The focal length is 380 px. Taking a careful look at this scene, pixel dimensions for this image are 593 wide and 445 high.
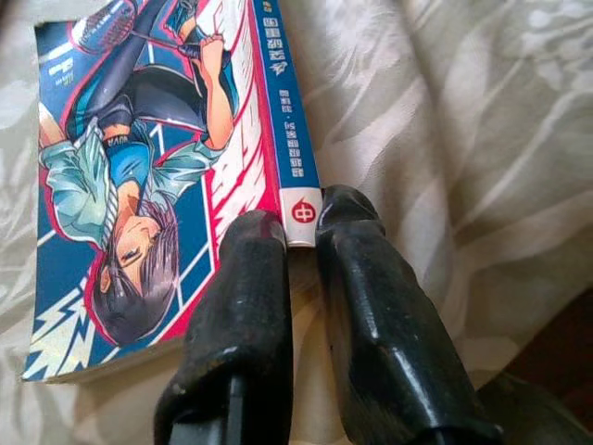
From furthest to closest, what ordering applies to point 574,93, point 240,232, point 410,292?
point 574,93, point 240,232, point 410,292

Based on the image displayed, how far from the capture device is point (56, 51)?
0.703ft

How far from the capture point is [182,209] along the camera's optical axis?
15.5cm

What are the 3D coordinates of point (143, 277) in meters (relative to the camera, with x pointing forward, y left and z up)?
(0.152, 0.062, -0.024)

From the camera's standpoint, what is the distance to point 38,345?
159 mm

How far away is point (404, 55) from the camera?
0.501 ft

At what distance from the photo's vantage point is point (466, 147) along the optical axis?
0.474 feet

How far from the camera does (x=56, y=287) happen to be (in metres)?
0.17

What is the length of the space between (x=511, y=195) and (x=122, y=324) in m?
0.16

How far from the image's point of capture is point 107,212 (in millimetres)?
172

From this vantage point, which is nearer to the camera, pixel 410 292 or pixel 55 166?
pixel 410 292

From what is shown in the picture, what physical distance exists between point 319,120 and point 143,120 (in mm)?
91

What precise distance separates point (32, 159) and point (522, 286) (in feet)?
0.86

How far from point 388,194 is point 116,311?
12.0 centimetres

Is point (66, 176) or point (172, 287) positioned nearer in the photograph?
point (172, 287)

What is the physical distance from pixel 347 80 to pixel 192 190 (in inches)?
3.13

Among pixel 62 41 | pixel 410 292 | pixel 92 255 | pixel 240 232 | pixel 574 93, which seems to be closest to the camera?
pixel 410 292

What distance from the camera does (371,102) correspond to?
14.9 centimetres

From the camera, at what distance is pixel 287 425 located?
6.6 cm

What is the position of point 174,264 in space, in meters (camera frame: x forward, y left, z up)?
(0.146, 0.047, -0.018)

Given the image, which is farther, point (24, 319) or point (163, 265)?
point (24, 319)

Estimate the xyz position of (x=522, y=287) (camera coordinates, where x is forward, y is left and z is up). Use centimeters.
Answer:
(15.5, -9.7, -2.9)

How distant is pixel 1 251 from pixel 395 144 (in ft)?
0.68
